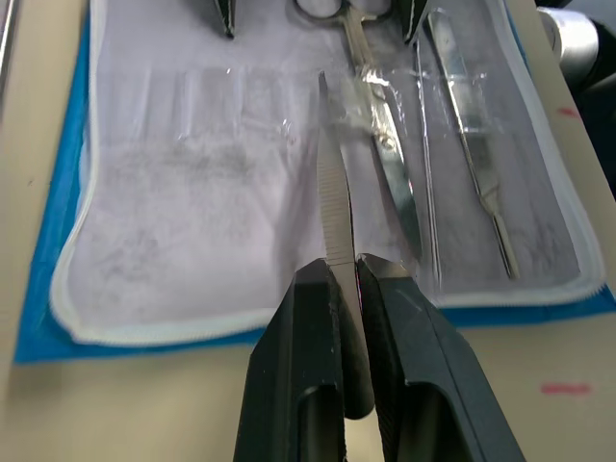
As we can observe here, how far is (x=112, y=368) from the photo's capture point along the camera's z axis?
0.11 m

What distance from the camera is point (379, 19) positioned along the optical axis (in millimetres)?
162

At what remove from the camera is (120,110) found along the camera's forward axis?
13.6 centimetres

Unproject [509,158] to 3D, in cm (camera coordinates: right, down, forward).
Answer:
(7.6, -2.7, 14.1)

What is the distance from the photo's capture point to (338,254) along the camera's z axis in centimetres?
10.5

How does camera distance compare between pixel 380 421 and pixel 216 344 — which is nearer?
pixel 380 421

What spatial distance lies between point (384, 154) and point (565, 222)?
7.0cm

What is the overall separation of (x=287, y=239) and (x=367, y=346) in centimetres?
5.2

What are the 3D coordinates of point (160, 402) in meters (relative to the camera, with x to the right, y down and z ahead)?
(-0.042, 0.049, 0.105)

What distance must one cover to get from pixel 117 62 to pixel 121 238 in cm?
7.3

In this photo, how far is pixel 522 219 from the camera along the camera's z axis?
0.13 m

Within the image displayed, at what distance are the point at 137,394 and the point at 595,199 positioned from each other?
175 millimetres

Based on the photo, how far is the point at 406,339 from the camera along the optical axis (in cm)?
6.5

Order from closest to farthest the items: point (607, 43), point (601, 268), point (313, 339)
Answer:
point (313, 339)
point (601, 268)
point (607, 43)

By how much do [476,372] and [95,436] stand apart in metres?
0.10

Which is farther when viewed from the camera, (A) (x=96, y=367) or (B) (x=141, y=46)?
(B) (x=141, y=46)

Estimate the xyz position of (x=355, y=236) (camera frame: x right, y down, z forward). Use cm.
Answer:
(1.5, 0.2, 12.4)

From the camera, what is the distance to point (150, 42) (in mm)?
149

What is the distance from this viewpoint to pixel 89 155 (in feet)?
0.43

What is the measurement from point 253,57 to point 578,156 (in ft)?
0.45

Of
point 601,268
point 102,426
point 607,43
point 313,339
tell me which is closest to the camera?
point 313,339

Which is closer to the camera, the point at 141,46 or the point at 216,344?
the point at 216,344

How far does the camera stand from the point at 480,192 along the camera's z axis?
13.5 centimetres
